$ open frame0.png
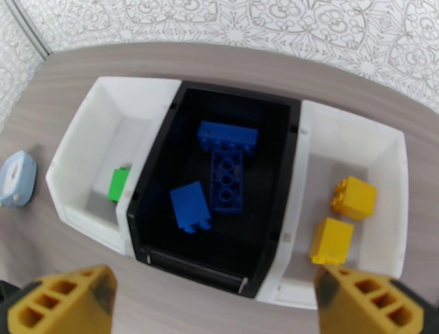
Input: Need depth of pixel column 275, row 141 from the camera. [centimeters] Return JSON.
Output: {"estimate_cm": 25.4}
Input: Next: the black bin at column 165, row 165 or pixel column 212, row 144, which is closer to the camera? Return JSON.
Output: {"estimate": "black bin at column 165, row 165"}
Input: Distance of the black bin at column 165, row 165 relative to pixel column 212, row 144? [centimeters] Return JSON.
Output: {"estimate_cm": 6.5}
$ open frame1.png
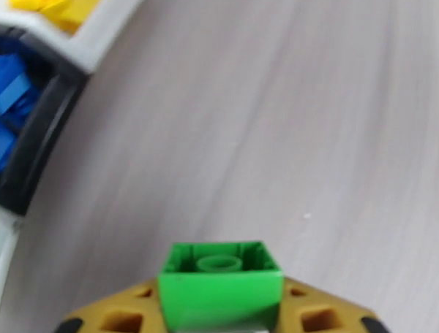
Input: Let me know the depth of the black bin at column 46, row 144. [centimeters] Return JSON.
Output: {"estimate_cm": 19.4}
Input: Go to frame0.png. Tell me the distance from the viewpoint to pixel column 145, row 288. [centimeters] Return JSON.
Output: {"estimate_cm": 22.0}
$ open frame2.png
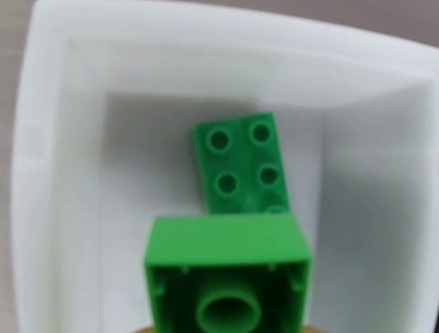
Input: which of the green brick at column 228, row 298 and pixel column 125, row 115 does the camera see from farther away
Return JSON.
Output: {"estimate": "pixel column 125, row 115"}
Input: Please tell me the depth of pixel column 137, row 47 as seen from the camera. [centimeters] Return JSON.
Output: {"estimate_cm": 9.4}
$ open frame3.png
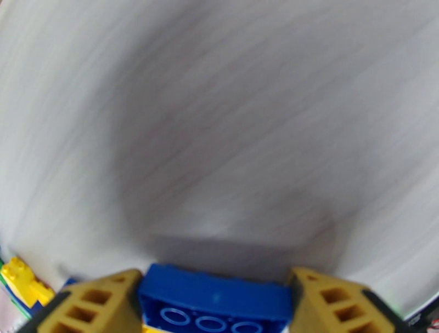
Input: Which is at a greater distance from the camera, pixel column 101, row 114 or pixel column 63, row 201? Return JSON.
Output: {"estimate": "pixel column 63, row 201"}
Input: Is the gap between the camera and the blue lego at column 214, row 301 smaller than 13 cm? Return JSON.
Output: {"estimate": true}
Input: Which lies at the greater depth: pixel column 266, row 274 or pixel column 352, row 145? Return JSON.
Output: {"estimate": "pixel column 266, row 274"}
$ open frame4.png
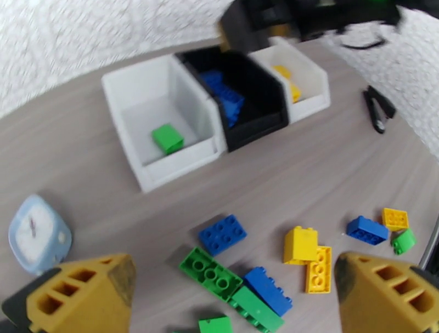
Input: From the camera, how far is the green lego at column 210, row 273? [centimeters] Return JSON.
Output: {"estimate_cm": 22.5}
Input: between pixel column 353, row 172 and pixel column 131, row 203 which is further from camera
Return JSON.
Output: {"estimate": "pixel column 353, row 172"}
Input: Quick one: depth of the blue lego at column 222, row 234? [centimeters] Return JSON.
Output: {"estimate_cm": 25.0}
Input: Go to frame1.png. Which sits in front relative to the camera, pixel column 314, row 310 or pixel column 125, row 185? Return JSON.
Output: {"estimate": "pixel column 314, row 310"}
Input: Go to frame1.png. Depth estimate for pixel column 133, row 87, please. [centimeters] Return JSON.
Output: {"estimate_cm": 23.3}
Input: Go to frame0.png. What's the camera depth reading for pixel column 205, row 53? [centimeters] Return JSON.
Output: {"estimate_cm": 34.5}
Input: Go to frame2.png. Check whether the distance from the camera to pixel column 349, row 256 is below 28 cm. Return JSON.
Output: {"estimate": true}
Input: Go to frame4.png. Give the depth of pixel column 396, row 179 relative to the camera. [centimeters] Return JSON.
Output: {"estimate_cm": 36.8}
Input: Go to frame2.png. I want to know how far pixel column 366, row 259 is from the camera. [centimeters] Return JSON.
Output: {"estimate_cm": 13.2}
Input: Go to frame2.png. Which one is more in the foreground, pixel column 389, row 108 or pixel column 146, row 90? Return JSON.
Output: {"estimate": "pixel column 389, row 108"}
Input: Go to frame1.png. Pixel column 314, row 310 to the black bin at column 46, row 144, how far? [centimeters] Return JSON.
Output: {"estimate_cm": 20.0}
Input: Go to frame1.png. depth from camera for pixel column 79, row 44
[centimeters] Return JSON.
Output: {"estimate_cm": 19.6}
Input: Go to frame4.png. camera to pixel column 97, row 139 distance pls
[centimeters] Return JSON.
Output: {"estimate_cm": 31.3}
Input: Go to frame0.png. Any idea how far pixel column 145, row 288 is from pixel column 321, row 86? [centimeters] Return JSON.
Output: {"estimate_cm": 35.5}
